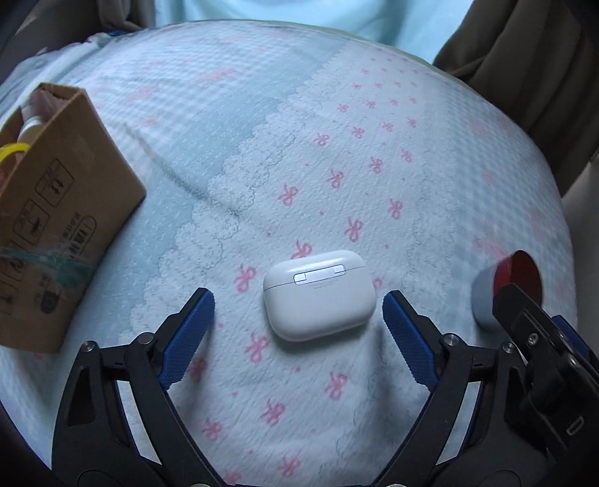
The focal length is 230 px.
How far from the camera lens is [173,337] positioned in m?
0.070

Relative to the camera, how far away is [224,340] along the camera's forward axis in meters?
0.109

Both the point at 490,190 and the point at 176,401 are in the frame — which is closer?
the point at 176,401

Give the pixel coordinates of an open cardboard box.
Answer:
(63, 209)

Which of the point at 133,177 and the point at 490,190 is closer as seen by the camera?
the point at 133,177

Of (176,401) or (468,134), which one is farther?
(468,134)

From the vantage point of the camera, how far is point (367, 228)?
5.66 inches

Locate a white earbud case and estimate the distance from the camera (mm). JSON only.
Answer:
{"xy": [317, 295], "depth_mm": 107}

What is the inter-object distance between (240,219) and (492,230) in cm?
20.8

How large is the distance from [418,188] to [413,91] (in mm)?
182

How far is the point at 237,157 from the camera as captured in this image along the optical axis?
6.38 inches

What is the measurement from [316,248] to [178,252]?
0.086m

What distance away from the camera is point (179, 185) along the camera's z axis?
0.149m

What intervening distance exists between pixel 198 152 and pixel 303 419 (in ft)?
0.637

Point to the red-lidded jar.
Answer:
(512, 278)

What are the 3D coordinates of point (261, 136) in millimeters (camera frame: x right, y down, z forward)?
(-30, -74, 173)

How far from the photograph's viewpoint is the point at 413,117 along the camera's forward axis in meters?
0.210

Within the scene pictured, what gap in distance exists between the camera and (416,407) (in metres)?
0.091

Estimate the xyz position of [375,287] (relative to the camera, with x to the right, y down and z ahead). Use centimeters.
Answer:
(4.5, 3.4, 12.7)

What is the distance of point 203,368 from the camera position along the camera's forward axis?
10.0 centimetres
